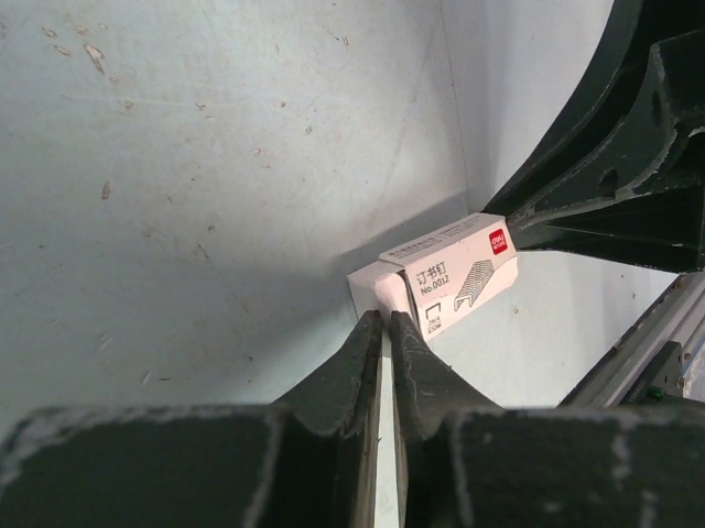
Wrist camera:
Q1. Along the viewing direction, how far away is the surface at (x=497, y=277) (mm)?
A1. 177mm

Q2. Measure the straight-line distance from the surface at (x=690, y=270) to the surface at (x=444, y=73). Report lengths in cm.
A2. 11.6cm

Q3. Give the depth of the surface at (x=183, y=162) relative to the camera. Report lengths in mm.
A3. 120mm

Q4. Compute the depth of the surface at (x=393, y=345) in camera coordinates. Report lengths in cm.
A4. 11.9cm

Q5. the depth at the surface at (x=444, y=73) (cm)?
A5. 18.5cm

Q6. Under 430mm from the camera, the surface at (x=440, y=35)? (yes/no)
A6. yes

